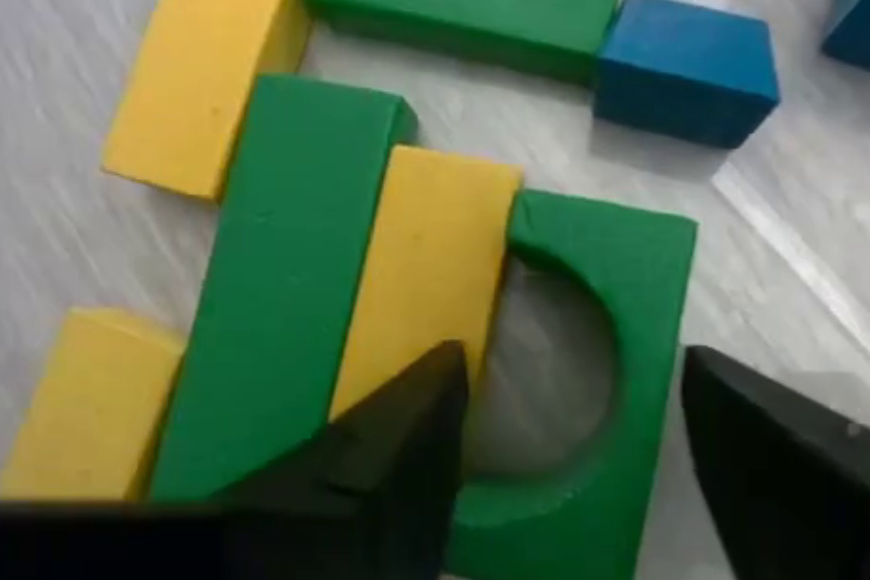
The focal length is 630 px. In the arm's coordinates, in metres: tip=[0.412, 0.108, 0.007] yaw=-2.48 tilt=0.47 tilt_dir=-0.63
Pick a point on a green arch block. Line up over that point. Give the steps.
Green arch block: at (653, 325)
Going straight down, the gripper lands at: (585, 364)
Gap right in the image ≈ 0.011 m
Gap up in the image ≈ 0.008 m
Image right, in the arm's axes = (cos(yaw), sin(yaw)) = (cos(-2.48), sin(-2.48)) = (-0.789, -0.614)
Image up, in the arm's axes = (-sin(yaw), cos(yaw)) = (0.614, -0.789)
Move = gap right × image right + gap up × image up = 0.011 × (-0.789, -0.614) + 0.008 × (0.614, -0.789) = (-0.004, -0.013) m
New position = tip + move = (0.412, 0.108) + (-0.004, -0.013) = (0.408, 0.095) m
Distance to move = √((-0.004)² + (-0.013)²) = 0.014 m
Already lined up (within 0.02 m)? 0.014 < 0.02, so yes
